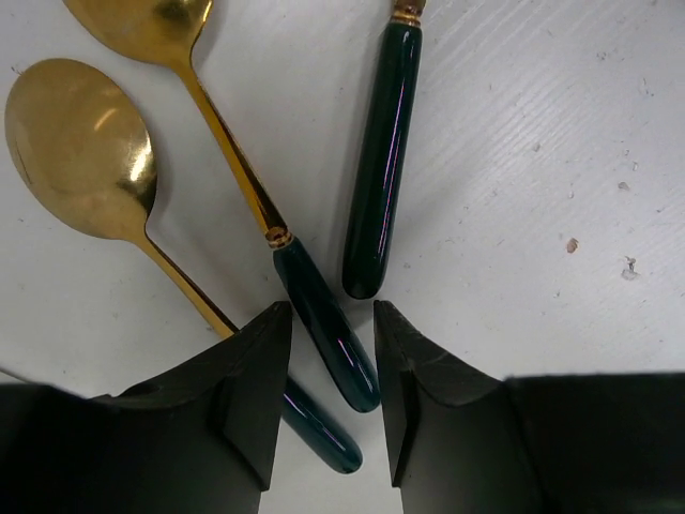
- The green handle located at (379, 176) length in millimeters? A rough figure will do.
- Roughly 80 mm.
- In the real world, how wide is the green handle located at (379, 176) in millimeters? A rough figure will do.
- Roughly 12 mm.
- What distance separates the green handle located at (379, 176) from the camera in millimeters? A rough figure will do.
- Roughly 120 mm.
